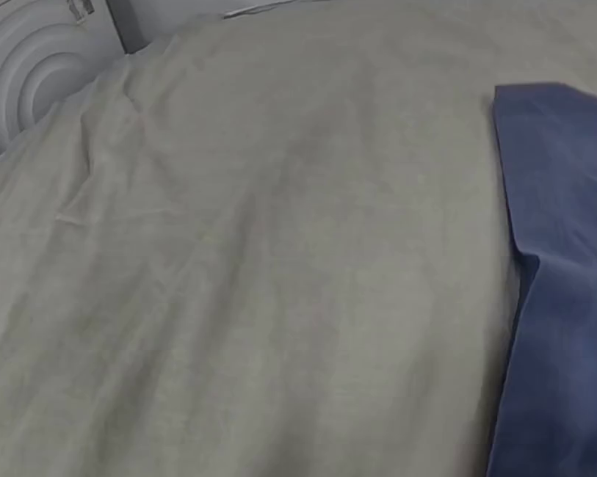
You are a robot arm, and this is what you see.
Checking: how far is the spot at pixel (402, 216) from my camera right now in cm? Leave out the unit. 19.3
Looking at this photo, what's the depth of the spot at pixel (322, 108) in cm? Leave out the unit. 31.0
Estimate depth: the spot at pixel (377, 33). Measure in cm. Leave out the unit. 47.1
